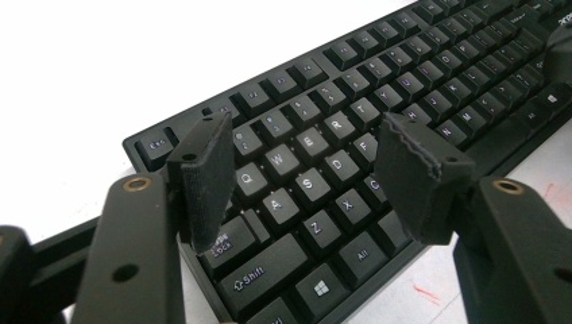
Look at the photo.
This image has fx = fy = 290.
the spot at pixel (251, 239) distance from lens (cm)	12.7
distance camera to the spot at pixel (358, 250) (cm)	13.0
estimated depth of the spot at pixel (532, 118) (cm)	17.4
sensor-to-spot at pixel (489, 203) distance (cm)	6.6
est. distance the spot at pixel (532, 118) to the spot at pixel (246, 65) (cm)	18.0
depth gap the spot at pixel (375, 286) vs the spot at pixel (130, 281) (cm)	7.8
